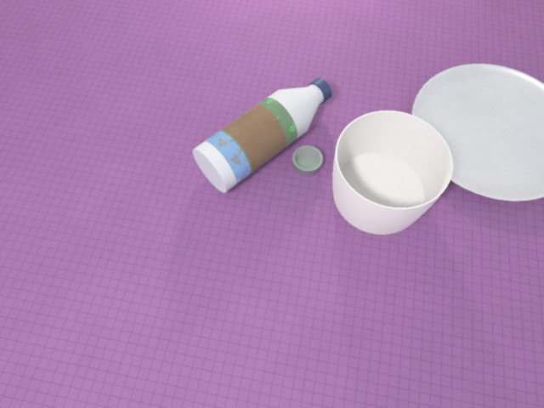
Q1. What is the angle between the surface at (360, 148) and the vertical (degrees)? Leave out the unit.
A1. 7

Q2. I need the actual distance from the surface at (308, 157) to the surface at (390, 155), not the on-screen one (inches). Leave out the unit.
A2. 4.0

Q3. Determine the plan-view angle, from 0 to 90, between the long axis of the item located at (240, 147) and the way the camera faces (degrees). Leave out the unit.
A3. 48

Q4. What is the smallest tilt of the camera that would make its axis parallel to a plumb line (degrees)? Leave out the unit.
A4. 27

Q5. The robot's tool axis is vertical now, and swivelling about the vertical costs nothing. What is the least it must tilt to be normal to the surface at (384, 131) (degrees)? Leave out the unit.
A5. 85

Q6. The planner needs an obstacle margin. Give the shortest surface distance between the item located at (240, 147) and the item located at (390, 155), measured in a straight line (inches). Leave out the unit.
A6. 2.1

